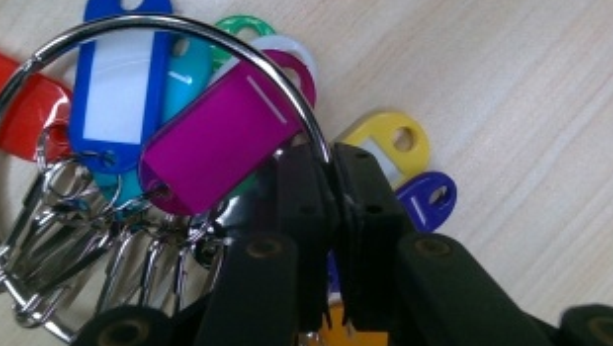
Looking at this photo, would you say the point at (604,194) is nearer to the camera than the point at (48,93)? No.
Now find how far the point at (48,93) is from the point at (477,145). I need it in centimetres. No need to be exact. About 12 centimetres.
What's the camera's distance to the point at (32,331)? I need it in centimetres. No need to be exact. About 11 centimetres.
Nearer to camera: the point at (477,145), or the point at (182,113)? The point at (182,113).
